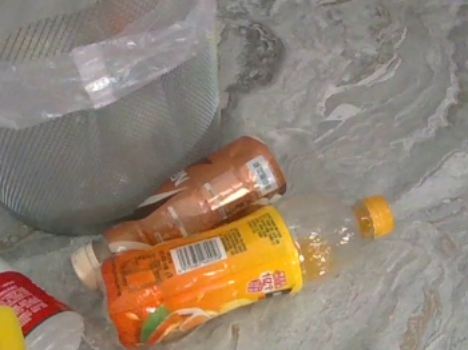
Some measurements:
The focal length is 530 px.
(1) If a horizontal line swept up the image from its bottom edge, which would it touch first, the brown bottle seen at 221,194 or the orange-labelled bottle seen at 202,279?
Solution: The orange-labelled bottle.
(2) From the camera's view, which way, left or right, would the gripper need to slide to meet the orange-labelled bottle seen at 202,279?
Solution: Left.
(3) From the camera's perspective, should a hand pushing the orange-labelled bottle seen at 202,279 sideways away from the gripper start on its left or right side?
Solution: Right.
